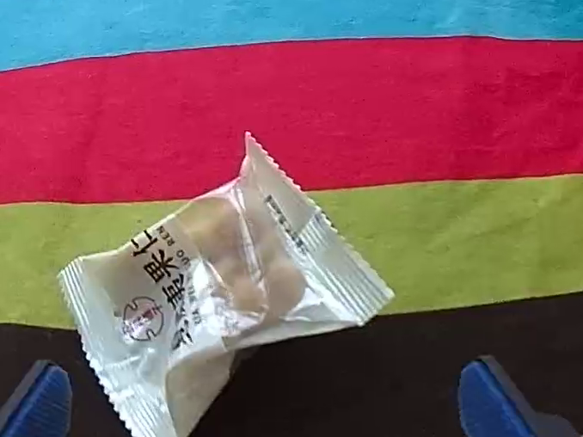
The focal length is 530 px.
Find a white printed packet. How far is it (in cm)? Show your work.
Pixel: (247, 265)
Endpoints: (99, 379), (324, 214)
Apparent size = √((324 - 99)² + (379 - 214)²) = 279 px
Real size ≈ 7.5 cm
Distance = focal length × real size / apparent size = 530 × 7.5 / 279 = 14.2 cm
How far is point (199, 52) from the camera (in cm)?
19.9
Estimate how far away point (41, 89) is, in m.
0.198
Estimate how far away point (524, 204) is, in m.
0.160
